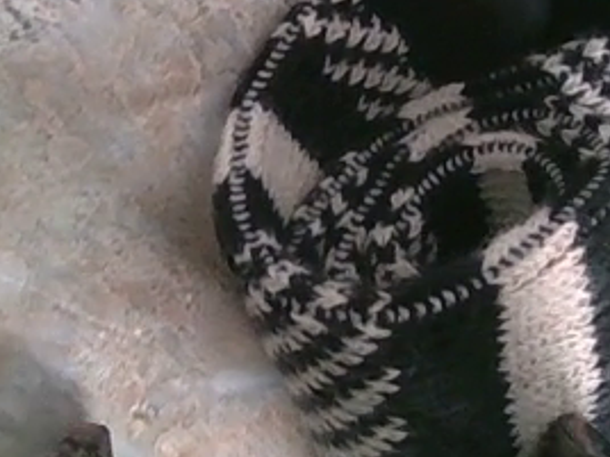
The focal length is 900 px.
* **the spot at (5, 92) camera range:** 80 millimeters
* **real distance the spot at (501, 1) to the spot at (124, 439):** 64 millimeters
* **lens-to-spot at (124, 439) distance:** 102 millimeters
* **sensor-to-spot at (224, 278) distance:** 104 millimeters
